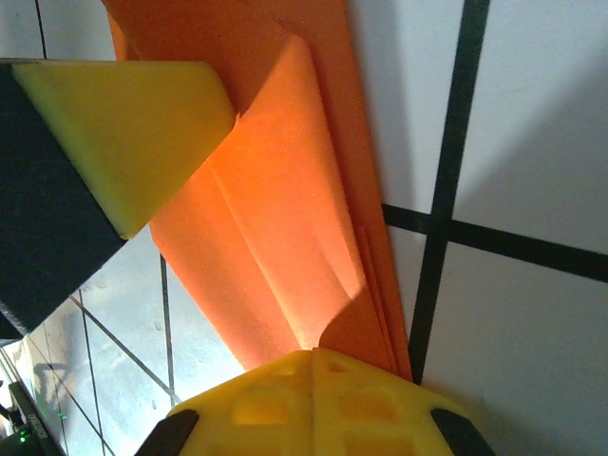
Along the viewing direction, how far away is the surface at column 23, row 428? The distance from the camera to the surface at column 23, row 428 is 40.1 cm.
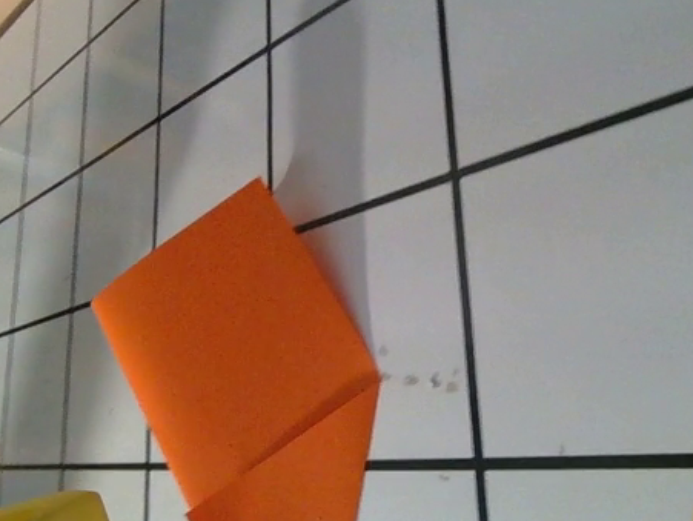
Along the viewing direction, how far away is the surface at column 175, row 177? The distance from the camera to the surface at column 175, row 177 is 34.8 cm.
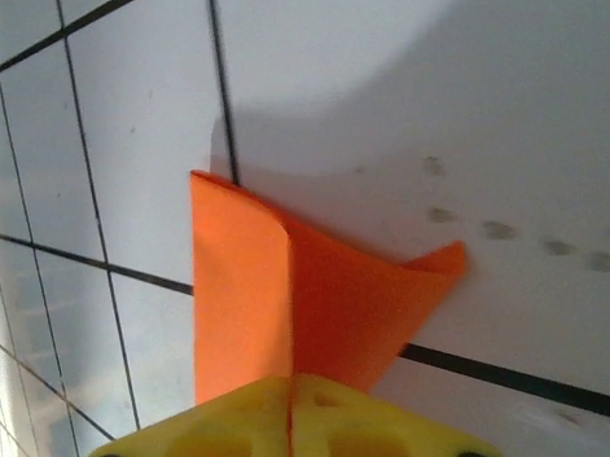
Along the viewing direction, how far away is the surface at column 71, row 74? The distance from the camera to the surface at column 71, row 74 is 20.5 cm.
